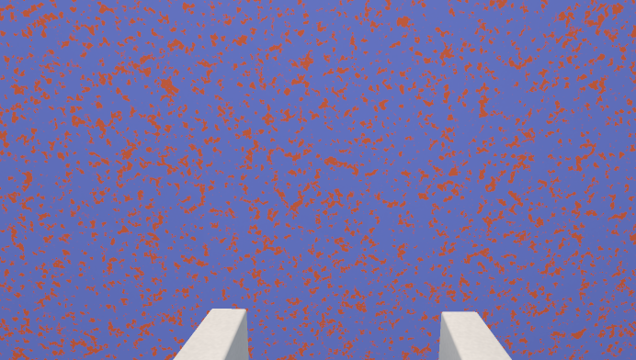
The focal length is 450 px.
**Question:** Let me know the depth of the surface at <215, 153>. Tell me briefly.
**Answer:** Approximately 13.2 cm.

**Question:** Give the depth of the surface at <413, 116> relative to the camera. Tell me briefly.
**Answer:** That's 13.0 cm.

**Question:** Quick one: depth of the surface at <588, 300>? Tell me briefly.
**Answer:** I'd say 14.3 cm.

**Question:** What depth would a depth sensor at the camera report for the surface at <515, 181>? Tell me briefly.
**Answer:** Its depth is about 13.4 cm.

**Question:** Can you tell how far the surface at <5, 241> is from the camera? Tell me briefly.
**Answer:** About 13.8 cm.

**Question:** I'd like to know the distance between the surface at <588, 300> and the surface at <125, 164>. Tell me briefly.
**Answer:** Close to 15.2 cm.

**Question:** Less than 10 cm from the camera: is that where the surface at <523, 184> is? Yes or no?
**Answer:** No.

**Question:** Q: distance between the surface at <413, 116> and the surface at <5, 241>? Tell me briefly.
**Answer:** About 12.8 cm apart.

